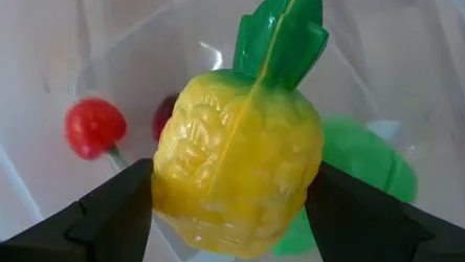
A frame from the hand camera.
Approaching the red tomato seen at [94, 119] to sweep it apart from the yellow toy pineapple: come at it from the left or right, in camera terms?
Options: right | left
right

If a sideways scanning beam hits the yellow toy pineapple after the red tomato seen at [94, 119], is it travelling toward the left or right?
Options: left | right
right

